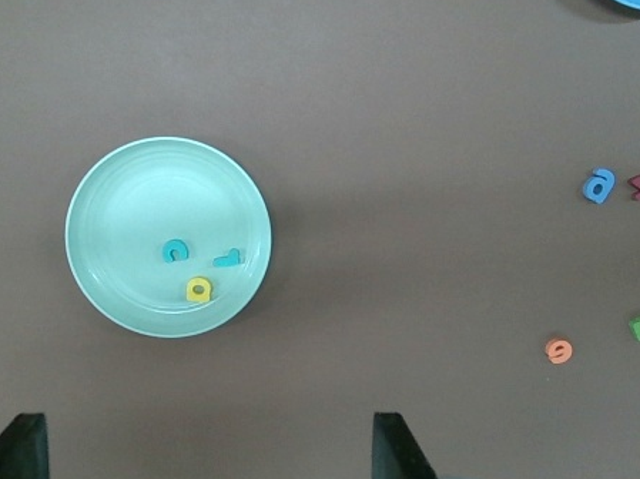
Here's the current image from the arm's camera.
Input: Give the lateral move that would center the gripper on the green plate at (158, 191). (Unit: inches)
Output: Should be 3.0 inches to the left.
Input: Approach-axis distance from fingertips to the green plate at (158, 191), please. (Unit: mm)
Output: 386 millimeters more.
